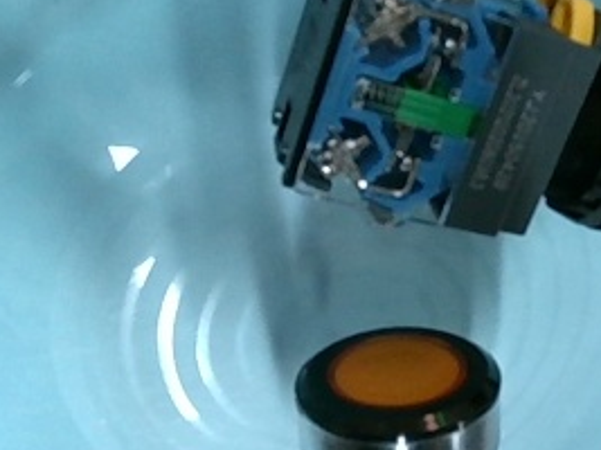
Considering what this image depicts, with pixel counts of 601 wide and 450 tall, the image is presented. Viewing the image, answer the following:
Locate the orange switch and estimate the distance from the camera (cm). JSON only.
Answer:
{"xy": [399, 448], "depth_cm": 13.4}

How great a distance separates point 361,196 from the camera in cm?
12.9

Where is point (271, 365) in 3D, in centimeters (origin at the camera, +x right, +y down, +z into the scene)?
(-0.5, 2.8, 17.7)

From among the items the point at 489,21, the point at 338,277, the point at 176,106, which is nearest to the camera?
the point at 489,21

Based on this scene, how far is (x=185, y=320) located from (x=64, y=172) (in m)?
0.04

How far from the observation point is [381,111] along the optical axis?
123 millimetres

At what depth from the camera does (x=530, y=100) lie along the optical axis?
12.2 centimetres

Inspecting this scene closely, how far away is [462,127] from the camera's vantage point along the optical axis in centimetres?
12.3

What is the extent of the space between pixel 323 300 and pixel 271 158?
3.2cm

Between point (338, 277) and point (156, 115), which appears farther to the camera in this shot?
point (338, 277)

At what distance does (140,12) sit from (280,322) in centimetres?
6.5

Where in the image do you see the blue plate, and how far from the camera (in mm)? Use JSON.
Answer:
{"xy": [3, 372], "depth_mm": 169}

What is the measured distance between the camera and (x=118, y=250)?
16.0 centimetres

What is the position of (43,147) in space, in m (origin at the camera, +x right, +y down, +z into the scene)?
(-0.040, -0.012, 0.148)

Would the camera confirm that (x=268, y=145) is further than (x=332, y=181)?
Yes

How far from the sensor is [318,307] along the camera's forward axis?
172mm

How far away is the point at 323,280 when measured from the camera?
0.17 m

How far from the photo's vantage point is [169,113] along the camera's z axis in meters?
0.15

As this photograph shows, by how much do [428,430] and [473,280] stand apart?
0.05 meters
